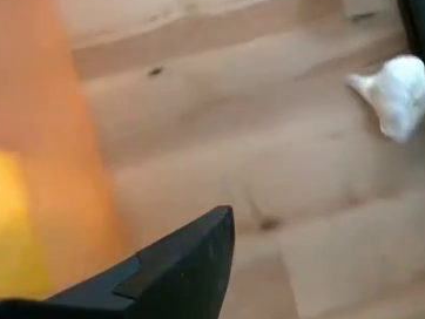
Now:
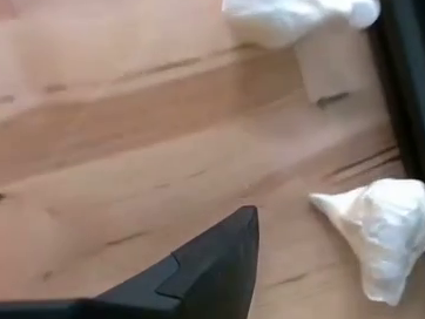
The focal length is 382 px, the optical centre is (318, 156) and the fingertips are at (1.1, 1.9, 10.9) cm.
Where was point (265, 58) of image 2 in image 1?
out of view
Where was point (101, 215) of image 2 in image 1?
[216, 83]
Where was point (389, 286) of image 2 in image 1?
[397, 124]
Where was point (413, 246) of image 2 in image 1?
[415, 99]
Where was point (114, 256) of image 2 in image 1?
[222, 109]
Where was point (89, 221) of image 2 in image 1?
[209, 86]
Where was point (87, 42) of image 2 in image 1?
out of view
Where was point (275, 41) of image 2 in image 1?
out of view
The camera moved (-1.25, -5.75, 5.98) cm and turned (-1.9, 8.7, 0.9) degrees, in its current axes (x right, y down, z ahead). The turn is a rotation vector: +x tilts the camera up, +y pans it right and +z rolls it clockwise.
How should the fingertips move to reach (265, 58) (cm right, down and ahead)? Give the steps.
Same point in image 1: out of view, so can't triangulate
Estimated depth ≈ 12.4 cm
Right of the camera = (x - centre x) · depth / focal length = (265 - 318) · 12.4 / 382 = -1.7 cm
Down from the camera = (y - centre y) · depth / focal length = (58 - 156) · 12.4 / 382 = -3.2 cm
Offset = (right, down, depth) - fingertips = (-1.7, -3.2, 12.4) - (1.1, 1.9, 10.9) = (-2.8, -5.1, 1.5) cm
Is that point where the fingertips would close? no
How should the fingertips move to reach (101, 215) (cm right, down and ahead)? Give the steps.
Same point in image 1: (216, 83)
Lens distortion: small
With the camera's turn undone = (216, 83) rotated by (1.9, -8.7, -0.9) degrees = (148, 68)
Disparity in y = 68 - 215 = -147 px
Pixels from centre = 68 - 156 = -88 px
Depth = (focal length · move down - pixels from centre · move ahead) / disparity = (382 · (-5.75) - (-88) · 5.98) / (-147) = (-2196.5 - (-526.24)) / (-147) = -1670.26 / (-147) = 11.4 cm
Right of the camera = (x - centre x) · depth / focal length = (101 - 318) · 11.4 / 382 = -6.5 cm
Down from the camera = (y - centre y) · depth / focal length = (215 - 156) · 11.4 / 382 = 1.8 cm
Offset = (right, down, depth) - fingertips = (-6.5, 1.8, 11.4) - (1.1, 1.9, 10.9) = (-7.6, -0.1, 0.5) cm
Is that point where the fingertips would close? no
